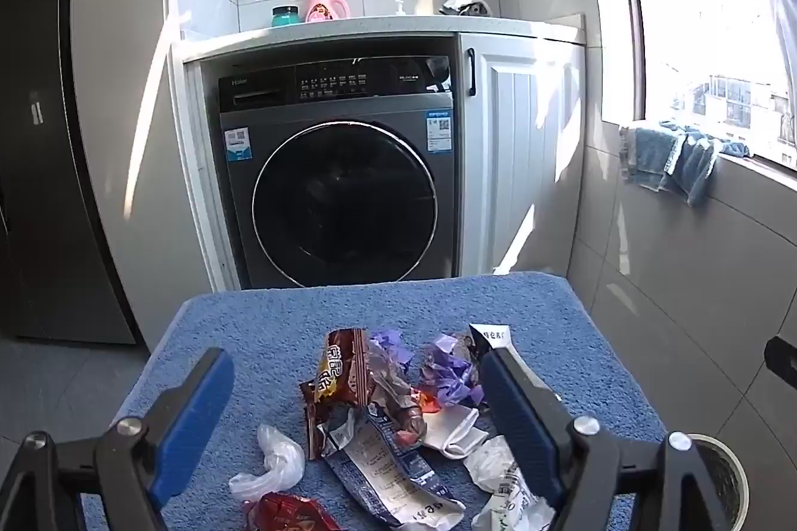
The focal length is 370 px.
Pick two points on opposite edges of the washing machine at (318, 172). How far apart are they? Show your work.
True span ~ 60.4 cm
Edge pixels: (226, 178), (456, 165)
Span in pixels = sqrt((456 - 226)**2 + (178 - 165)**2) = 230 px
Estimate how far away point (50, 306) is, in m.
1.051
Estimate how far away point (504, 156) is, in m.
0.935
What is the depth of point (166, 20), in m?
0.662
